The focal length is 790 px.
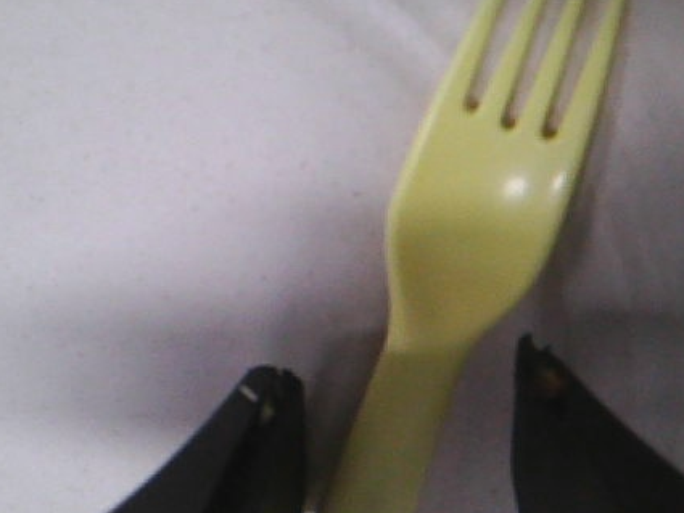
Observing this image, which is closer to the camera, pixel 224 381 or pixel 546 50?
pixel 546 50

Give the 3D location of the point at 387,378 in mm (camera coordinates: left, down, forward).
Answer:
(-7, 18, 119)

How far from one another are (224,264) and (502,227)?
4.6 cm

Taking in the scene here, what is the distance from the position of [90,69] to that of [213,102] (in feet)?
0.07

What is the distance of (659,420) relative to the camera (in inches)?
4.81

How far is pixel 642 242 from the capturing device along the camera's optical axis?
0.12 m

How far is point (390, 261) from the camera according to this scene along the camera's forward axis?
117mm

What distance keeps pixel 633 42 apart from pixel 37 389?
0.11m

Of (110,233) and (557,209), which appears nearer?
(557,209)

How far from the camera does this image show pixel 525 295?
0.12 metres

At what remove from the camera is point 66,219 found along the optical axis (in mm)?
132

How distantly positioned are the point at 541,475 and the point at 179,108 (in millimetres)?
76

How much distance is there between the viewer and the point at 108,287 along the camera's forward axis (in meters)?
0.13

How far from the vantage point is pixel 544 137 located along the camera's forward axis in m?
0.11

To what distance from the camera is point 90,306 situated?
13.5cm

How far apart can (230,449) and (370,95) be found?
0.194ft

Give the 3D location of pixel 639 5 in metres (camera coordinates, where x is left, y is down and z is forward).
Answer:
(-0.043, -0.036, 0.111)

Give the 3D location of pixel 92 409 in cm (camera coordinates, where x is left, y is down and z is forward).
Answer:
(4.2, 2.5, 13.8)

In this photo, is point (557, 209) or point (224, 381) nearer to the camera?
point (557, 209)

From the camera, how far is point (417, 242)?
115 millimetres

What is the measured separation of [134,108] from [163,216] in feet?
0.06
